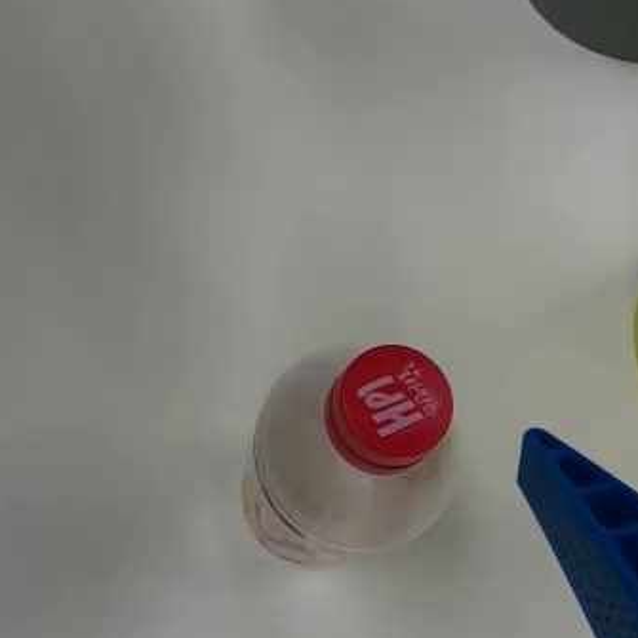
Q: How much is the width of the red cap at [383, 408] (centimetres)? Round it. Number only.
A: 3
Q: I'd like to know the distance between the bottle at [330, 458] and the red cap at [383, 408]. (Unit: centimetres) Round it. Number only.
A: 3
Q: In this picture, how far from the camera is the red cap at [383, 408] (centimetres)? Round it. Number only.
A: 19
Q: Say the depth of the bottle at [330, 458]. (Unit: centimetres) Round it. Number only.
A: 22
